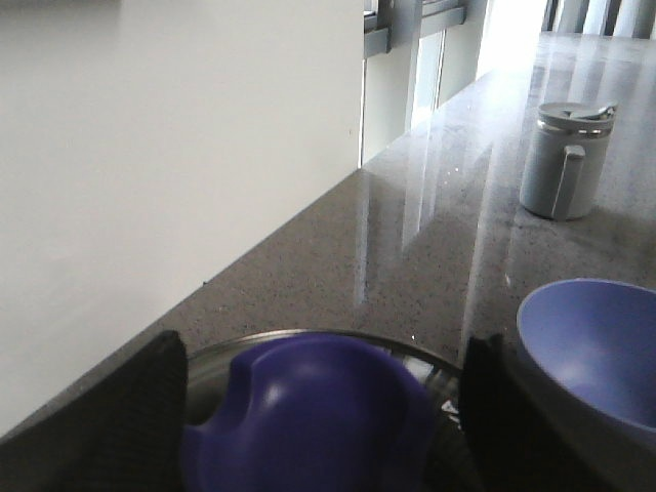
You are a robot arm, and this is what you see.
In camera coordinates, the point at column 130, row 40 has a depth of 35.6 centimeters.
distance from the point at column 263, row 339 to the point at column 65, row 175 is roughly 16.8 centimeters
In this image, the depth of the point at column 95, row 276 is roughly 37.3 centimeters.
